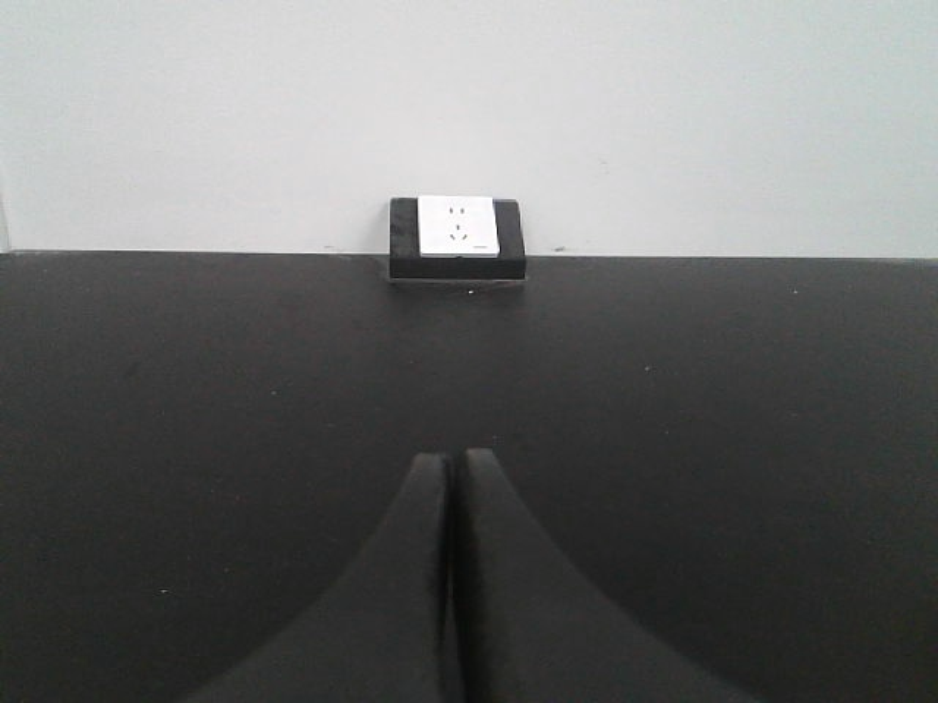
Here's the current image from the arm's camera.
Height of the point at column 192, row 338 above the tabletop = 0 mm
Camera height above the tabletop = 262 mm
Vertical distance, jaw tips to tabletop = 187 mm
